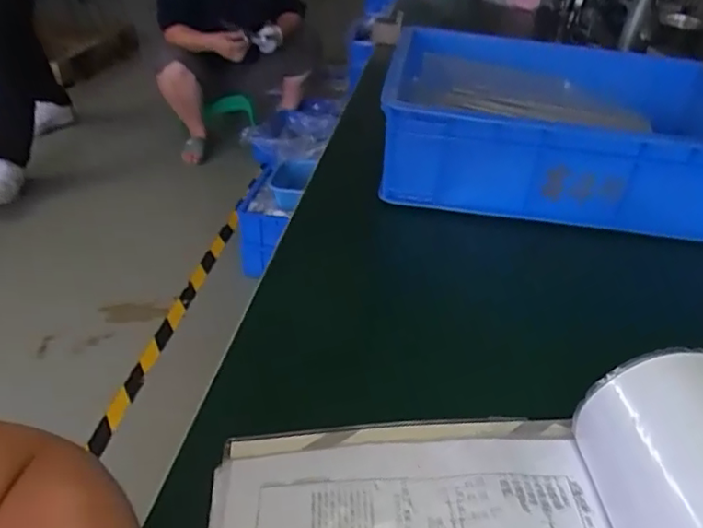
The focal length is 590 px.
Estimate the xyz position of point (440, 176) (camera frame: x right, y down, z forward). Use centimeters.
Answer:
(8.7, -8.5, 57.0)

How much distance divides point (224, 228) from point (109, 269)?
0.297m

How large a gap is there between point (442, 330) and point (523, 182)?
224 millimetres

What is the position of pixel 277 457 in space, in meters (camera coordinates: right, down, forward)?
(-0.042, 0.112, 0.345)

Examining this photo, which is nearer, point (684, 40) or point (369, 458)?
point (369, 458)

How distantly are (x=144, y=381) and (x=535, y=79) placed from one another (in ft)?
3.123

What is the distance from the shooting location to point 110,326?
1.344m

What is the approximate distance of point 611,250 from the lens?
2.027ft

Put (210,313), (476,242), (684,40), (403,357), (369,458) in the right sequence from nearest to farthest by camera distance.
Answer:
(369,458)
(476,242)
(403,357)
(684,40)
(210,313)

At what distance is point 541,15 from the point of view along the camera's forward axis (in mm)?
1125

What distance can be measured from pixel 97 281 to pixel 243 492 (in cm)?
127.5

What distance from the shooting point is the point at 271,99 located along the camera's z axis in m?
2.001

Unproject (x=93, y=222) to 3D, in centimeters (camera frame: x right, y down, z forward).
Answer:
(-63.5, -10.2, 152.7)

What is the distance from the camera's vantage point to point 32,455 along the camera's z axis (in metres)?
0.288

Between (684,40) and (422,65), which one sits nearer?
(422,65)

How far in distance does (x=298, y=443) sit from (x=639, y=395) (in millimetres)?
198

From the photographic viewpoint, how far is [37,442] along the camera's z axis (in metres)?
0.297

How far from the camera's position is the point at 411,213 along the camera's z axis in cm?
60.2

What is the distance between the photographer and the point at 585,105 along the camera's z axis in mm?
712

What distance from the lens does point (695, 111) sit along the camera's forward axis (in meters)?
0.709

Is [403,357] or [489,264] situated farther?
[403,357]

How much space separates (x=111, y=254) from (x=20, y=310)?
0.250 m

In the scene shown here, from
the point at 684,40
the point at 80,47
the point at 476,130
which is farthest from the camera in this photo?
the point at 80,47
